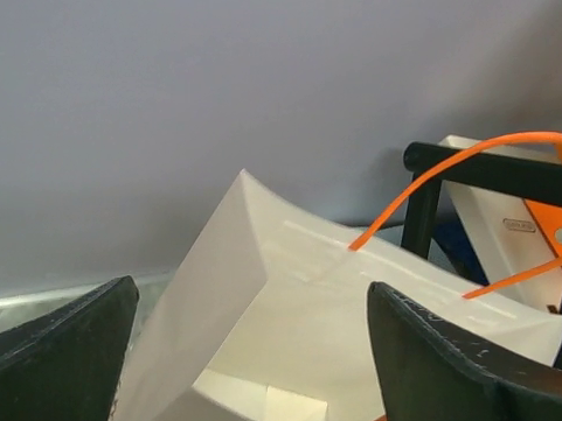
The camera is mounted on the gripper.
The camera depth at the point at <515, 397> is 0.06m.
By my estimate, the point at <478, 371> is 0.08m from the camera.
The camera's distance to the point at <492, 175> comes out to 0.32m.
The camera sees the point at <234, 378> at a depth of 0.41m.
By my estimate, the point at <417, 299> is 0.26m from the camera.
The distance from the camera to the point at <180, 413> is 0.18m.
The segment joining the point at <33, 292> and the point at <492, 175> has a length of 0.39m.
